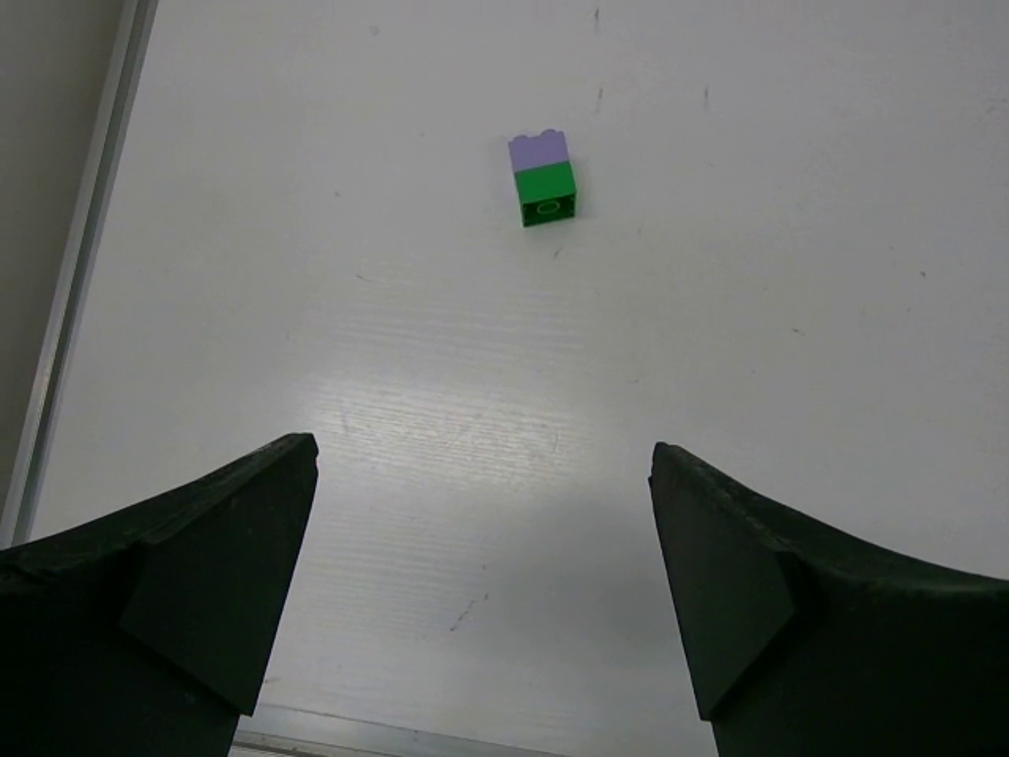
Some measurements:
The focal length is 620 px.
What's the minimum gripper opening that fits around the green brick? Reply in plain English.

Probably around 3.1 cm.

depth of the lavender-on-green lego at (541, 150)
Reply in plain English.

Somewhere near 34.3 cm.

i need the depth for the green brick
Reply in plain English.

33.8 cm.

